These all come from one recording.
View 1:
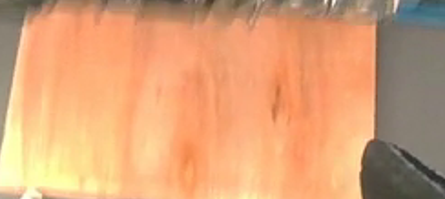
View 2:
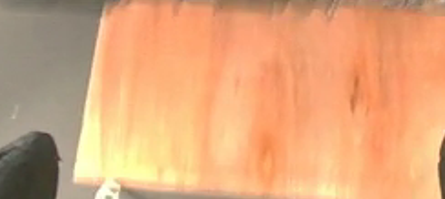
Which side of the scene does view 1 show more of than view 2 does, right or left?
Right.
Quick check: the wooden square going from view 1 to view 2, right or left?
Right.
